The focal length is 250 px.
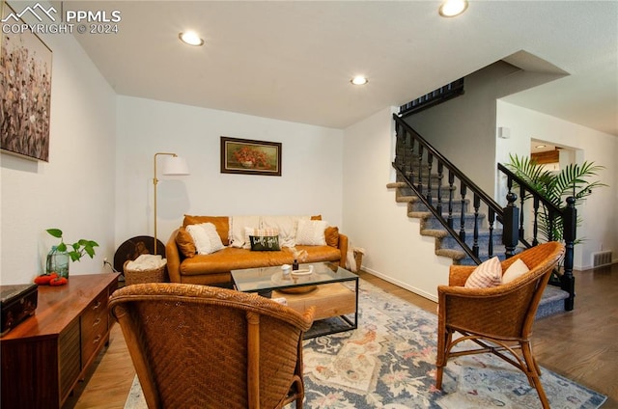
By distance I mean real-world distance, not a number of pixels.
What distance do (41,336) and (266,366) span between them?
94 centimetres

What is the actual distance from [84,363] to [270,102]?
3137 millimetres

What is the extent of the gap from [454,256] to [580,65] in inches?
87.7

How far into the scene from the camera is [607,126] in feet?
14.0

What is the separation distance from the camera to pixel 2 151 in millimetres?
1304

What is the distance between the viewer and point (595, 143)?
175 inches

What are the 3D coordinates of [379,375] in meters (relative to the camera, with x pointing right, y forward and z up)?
(0.44, 1.57, -1.07)

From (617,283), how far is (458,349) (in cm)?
349

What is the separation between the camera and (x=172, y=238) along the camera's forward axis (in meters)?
2.88

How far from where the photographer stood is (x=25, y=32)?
1.44m

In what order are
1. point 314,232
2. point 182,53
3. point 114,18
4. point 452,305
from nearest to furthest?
point 452,305
point 114,18
point 182,53
point 314,232

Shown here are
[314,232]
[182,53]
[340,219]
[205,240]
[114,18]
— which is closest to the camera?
[114,18]

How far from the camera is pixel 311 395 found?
1.40 metres

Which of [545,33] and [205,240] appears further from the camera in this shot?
[205,240]

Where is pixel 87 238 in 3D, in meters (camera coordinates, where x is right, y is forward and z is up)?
(-2.07, 2.35, -0.32)

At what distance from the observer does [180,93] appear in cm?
317

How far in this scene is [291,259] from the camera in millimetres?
3020

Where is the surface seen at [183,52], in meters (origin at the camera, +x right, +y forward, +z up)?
(-1.14, 2.29, 1.39)

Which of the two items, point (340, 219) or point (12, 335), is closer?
point (12, 335)

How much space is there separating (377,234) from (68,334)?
3336 millimetres

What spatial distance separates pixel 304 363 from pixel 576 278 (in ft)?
14.6

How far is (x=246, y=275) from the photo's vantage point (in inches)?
90.0

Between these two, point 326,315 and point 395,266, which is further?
point 395,266
